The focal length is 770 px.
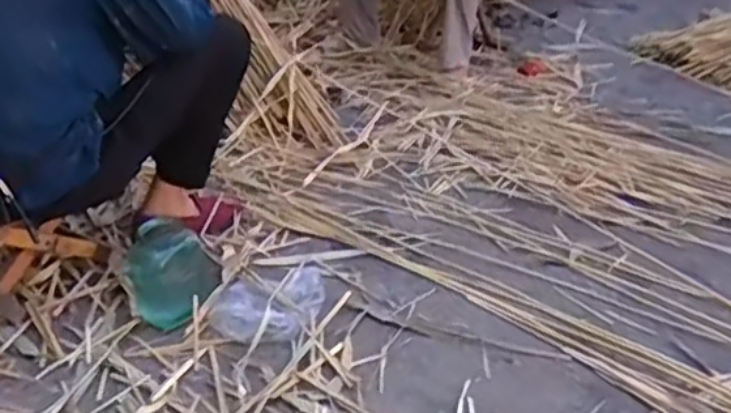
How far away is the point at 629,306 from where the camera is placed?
128.0 centimetres

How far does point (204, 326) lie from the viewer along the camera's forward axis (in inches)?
47.57

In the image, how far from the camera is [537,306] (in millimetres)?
1262

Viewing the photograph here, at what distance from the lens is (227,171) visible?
156.0 centimetres

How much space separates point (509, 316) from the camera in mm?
1233

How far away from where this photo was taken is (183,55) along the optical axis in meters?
1.236

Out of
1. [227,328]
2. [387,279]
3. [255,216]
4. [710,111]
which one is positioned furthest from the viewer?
[710,111]

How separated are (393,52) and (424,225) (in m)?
0.635

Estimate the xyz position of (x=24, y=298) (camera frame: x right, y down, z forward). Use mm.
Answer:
(-561, 151, 1265)

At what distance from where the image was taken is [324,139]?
167.8 centimetres

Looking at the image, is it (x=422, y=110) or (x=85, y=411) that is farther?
(x=422, y=110)

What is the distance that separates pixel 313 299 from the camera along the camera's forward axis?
1253 millimetres

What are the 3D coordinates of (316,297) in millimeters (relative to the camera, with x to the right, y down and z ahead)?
(-80, 148, 1258)

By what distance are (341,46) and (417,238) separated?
773 mm

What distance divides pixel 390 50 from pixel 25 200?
3.398 ft

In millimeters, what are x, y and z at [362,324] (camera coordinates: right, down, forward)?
(-5, 186, 1213)

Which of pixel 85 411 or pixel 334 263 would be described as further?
pixel 334 263

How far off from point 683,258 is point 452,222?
41.0cm

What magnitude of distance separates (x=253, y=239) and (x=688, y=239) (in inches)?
30.95

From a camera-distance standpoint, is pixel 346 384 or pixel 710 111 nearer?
pixel 346 384

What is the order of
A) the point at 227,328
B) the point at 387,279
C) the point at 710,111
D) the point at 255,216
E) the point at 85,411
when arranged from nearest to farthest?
the point at 85,411, the point at 227,328, the point at 387,279, the point at 255,216, the point at 710,111

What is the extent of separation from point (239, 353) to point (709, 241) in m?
0.849

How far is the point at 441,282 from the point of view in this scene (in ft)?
4.322
